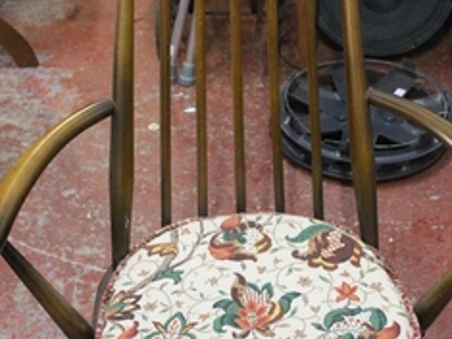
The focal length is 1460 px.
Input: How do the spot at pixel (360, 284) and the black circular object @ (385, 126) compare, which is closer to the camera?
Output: The spot at pixel (360, 284)
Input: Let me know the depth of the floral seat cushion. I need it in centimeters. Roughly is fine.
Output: 232cm
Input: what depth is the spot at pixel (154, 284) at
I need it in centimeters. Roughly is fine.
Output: 239cm
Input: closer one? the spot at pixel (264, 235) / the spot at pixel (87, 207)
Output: The spot at pixel (264, 235)
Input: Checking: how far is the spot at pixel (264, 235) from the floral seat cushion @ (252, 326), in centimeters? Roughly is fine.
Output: 20cm
